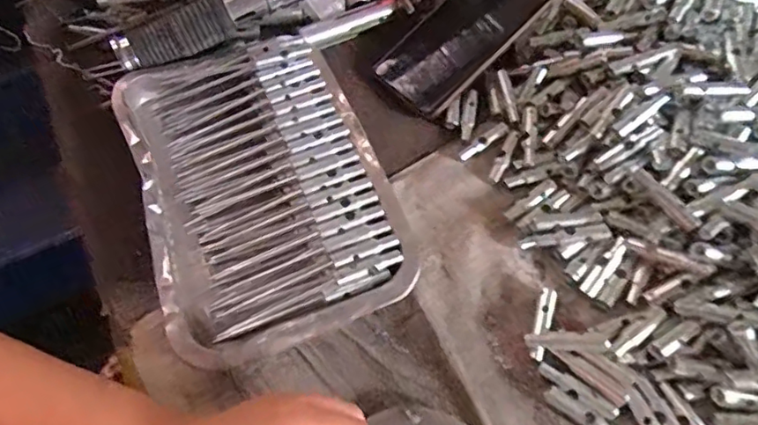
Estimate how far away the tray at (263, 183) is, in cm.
44.9
